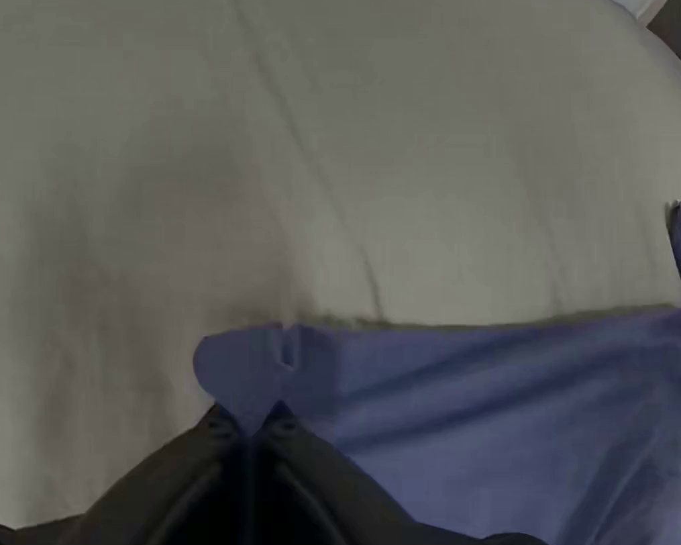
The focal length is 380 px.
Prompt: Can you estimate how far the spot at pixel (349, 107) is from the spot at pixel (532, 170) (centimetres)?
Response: 12.6 centimetres

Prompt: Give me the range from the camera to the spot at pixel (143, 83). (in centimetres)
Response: I'd say 15.4 centimetres.

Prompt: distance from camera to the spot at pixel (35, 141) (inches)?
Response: Its depth is about 5.0 inches.

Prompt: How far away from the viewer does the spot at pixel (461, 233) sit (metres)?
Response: Somewhere near 0.184 metres.

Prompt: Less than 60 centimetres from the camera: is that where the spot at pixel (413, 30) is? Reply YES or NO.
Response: YES

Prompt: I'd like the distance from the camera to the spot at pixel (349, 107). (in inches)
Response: Close to 7.4 inches.

